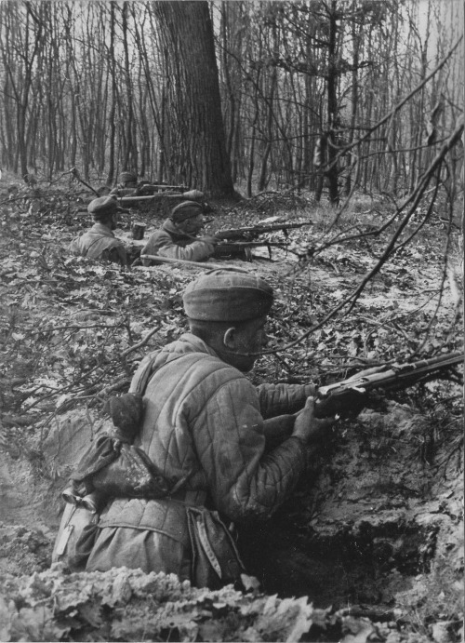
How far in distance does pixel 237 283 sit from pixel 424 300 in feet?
4.36

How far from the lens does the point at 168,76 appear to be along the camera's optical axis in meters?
4.46

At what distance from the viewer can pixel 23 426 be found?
4383 millimetres

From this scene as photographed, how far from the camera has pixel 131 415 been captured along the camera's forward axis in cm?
311

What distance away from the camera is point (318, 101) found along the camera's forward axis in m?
3.81

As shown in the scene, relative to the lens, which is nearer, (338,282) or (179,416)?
(179,416)

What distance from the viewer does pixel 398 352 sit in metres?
4.01

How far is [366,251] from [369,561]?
1665mm

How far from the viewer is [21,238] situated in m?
5.59

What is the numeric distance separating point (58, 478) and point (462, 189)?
2.68 m

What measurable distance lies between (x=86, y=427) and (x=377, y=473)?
5.69 feet

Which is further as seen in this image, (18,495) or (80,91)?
(80,91)

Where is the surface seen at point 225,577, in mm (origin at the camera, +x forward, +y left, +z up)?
(3064, 31, -1125)

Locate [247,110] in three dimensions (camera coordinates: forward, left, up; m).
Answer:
(4.30, -0.09, 1.30)

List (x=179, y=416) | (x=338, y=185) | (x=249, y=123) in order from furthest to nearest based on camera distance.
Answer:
1. (x=249, y=123)
2. (x=338, y=185)
3. (x=179, y=416)

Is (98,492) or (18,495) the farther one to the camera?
(18,495)

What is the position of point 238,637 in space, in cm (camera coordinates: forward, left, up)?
(269, -2, -122)

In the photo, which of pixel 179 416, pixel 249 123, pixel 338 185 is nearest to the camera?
pixel 179 416

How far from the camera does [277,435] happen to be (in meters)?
3.57

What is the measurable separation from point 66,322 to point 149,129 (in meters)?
1.47

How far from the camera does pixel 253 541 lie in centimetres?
334

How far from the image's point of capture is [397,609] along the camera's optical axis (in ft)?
10.0

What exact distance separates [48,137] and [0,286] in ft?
8.19
